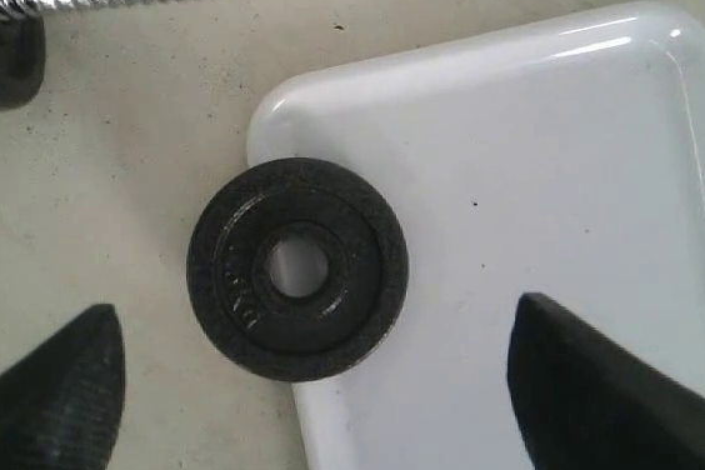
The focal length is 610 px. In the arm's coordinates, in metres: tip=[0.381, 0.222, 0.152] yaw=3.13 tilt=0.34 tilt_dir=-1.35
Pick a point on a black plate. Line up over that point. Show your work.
Black plate: at (296, 269)
Where the gripper would land: (335, 247)
Error right in the picture: about -0.016 m
Error up in the picture: about -0.010 m
Picture right, in the arm's axes = (cos(yaw), sin(yaw)) = (cos(3.13), sin(3.13)) = (-1.000, 0.012)
Picture up, in the arm's axes = (-sin(yaw), cos(yaw)) = (-0.012, -1.000)
Move = error right * picture right + error up * picture up = -0.016 * (-1.000, 0.012) + (-0.010) * (-0.012, -1.000) = (0.016, 0.010) m
Goal = tip + move = (0.381, 0.222) + (0.016, 0.010) = (0.397, 0.232) m
Length of the move = sqrt(0.016^2 + 0.010^2) = 0.019 m
Lined up before moving (within 0.02 m)? 0.019 < 0.02, so yes
